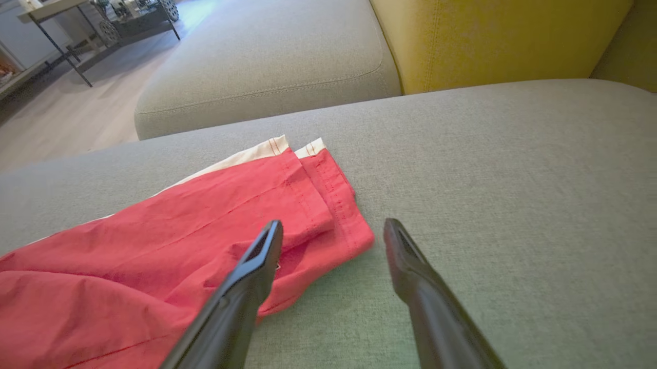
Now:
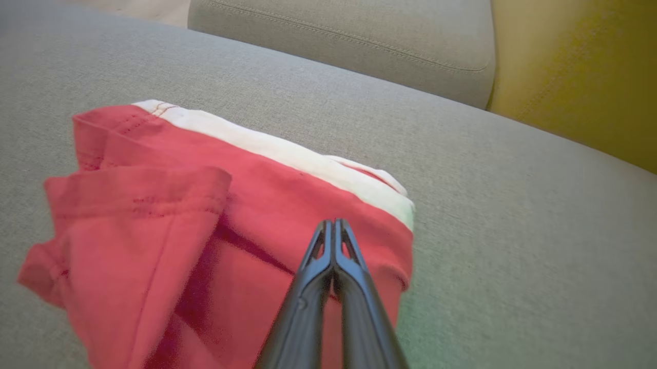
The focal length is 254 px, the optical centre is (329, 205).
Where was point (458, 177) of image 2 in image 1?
[358, 158]
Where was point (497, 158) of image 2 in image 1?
[389, 130]
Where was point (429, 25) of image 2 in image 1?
[321, 55]
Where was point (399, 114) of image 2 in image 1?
[304, 132]
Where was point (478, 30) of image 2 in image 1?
[362, 41]
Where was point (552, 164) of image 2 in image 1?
[437, 114]
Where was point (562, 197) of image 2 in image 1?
[449, 135]
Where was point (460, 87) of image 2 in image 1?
[368, 89]
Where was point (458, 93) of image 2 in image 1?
[368, 94]
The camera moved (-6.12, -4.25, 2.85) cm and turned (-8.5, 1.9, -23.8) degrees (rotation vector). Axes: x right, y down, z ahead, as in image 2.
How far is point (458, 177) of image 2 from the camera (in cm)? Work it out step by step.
In image 1: (358, 158)
Lens distortion: small
Corrected for the turn = (358, 158) rotated by (8.5, -1.9, 23.8) degrees = (375, 134)
Shift in x = 375 - 458 = -83 px
Pixels from centre = 375 - 329 = 46 px
Depth = (focal length × move right - pixels from centre × move ahead) / shift = (254 × (-6.12) - 46 × 2.85) / (-83) = (-1554.48 - 131.1) / (-83) = -1685.58 / (-83) = 20.3 cm
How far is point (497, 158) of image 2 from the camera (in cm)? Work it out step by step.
In image 1: (389, 130)
Lens distortion: small
Corrected for the turn = (389, 130) rotated by (8.5, -1.9, 23.8) degrees = (417, 120)
Shift in x = 417 - 497 = -80 px
Pixels from centre = 417 - 329 = 88 px
Depth = (focal length × move right - pixels from centre × move ahead) / shift = (254 × (-6.12) - 88 × 2.85) / (-80) = (-1554.48 - 250.8) / (-80) = -1805.28 / (-80) = 22.6 cm
